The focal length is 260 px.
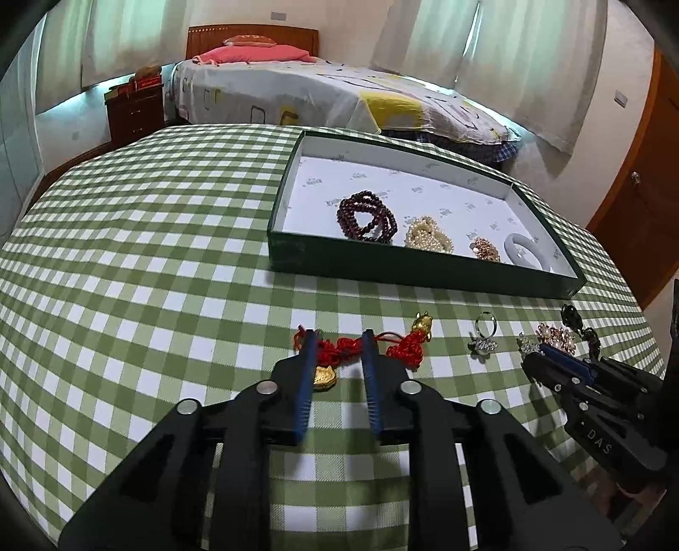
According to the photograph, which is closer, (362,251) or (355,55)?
(362,251)

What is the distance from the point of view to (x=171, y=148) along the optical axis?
0.986 feet

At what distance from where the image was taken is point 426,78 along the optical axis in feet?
4.64

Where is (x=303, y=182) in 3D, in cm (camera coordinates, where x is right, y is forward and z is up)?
(-3.9, 26.4, 9.6)

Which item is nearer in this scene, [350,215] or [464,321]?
[464,321]

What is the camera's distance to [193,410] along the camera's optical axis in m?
0.06

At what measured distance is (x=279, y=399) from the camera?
0.243 ft

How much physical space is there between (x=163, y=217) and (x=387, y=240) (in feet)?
0.67

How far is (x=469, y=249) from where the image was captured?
238 mm

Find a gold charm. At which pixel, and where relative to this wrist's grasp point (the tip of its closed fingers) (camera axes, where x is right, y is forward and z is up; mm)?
[422, 326], offset (53, 31, 1)

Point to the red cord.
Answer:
(335,352)

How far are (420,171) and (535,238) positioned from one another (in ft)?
0.63

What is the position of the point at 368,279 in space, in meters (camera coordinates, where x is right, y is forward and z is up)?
(0.021, 0.187, -0.004)

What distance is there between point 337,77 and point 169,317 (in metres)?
0.80

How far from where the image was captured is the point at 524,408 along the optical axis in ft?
0.43

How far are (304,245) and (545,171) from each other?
1.82m

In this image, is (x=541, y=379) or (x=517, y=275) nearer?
(x=541, y=379)

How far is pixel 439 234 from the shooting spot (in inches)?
9.28

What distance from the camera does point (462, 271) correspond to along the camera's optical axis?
0.18 metres
